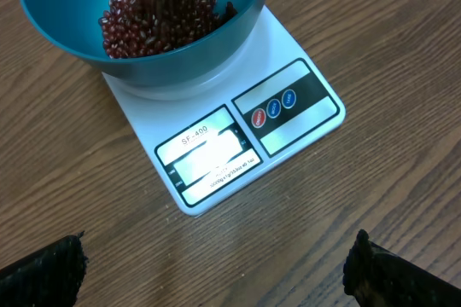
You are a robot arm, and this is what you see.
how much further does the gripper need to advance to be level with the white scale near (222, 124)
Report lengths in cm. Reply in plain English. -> It's 13.6 cm.
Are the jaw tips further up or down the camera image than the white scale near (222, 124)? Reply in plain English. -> In the camera image, the jaw tips appear further down.
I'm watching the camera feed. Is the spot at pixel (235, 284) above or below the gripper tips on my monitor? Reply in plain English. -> In the 2D image, the spot at pixel (235, 284) is below the gripper tips.
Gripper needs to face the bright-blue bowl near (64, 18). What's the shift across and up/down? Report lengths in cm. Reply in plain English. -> Translate 11.2 cm to the left and 7.3 cm up.
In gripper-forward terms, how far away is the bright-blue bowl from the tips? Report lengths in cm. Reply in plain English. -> Roughly 14.8 cm.
